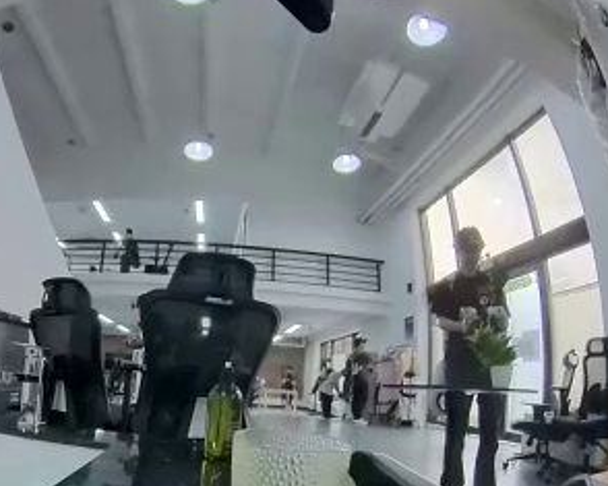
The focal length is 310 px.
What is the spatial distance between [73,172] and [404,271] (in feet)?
19.614

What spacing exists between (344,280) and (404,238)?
1.307 meters

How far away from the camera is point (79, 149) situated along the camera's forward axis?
181.81 inches

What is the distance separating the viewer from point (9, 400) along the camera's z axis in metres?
1.134

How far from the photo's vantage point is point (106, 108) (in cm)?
418.2

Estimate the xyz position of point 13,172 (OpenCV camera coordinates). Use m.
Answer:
(-2.228, -0.790, 1.939)

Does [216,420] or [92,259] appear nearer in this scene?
[216,420]

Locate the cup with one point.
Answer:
[290, 474]

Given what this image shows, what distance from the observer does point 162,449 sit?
40.7 cm

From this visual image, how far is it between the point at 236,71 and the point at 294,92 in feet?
2.761

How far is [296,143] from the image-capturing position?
17.835 ft

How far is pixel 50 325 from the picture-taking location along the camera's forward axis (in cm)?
102.9

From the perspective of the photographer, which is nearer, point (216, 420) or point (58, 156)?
point (216, 420)

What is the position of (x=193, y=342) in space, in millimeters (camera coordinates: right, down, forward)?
(-348, 311, 931)

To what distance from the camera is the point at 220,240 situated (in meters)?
6.001

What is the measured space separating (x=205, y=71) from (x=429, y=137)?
10.453 feet

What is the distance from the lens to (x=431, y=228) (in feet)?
18.919

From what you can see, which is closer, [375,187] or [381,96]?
[381,96]
